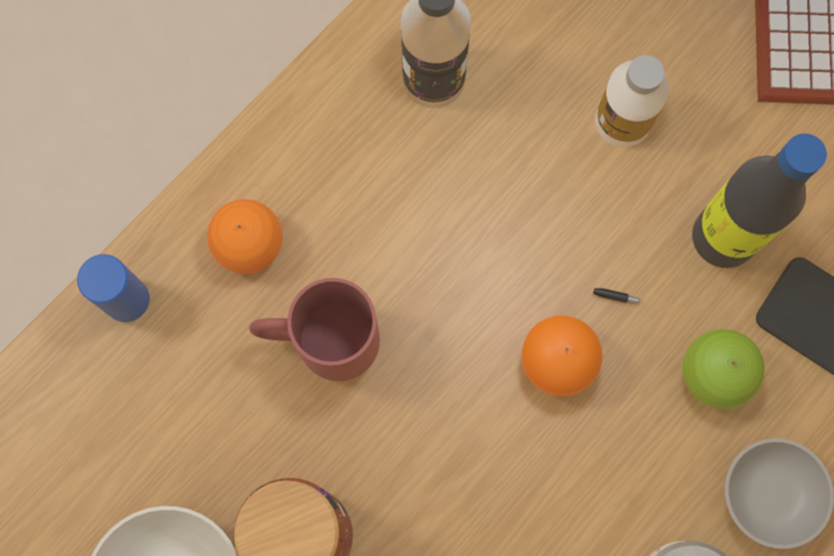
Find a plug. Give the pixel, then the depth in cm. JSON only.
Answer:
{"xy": [615, 295], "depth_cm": 105.4}

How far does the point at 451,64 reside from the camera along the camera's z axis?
1013mm

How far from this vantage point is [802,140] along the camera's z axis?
85.2 cm

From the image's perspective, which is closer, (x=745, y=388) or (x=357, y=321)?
(x=745, y=388)

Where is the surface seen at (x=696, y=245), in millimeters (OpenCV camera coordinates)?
(252, -29, 1067)

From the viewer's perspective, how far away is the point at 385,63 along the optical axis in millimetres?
1114

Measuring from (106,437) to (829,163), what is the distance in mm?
700

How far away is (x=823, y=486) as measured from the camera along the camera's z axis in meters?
1.002

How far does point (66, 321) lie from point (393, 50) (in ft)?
1.282

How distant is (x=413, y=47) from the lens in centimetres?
98.7

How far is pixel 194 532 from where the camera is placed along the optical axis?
100.0 centimetres

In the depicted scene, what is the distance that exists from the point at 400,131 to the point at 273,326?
0.238 m

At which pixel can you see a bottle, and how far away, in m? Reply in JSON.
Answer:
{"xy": [757, 202], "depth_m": 0.917}

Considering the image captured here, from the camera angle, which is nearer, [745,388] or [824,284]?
[745,388]

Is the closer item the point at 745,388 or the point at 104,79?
the point at 745,388

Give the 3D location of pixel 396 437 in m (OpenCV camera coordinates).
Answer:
(-0.018, 0.140, 1.035)

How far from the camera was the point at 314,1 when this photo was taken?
189.9cm

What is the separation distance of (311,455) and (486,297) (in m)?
0.209

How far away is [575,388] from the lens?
999 millimetres
